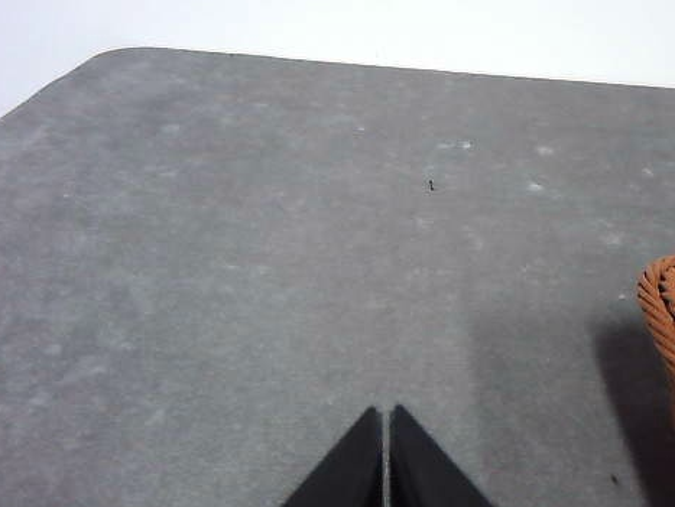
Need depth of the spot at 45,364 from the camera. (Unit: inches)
12.4 inches
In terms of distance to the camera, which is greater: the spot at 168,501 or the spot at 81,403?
the spot at 81,403
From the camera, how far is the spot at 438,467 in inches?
3.9 inches
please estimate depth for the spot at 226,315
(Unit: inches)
13.7 inches
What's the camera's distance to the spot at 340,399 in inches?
11.7 inches
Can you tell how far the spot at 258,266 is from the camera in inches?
15.3 inches
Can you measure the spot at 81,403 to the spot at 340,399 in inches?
4.4 inches
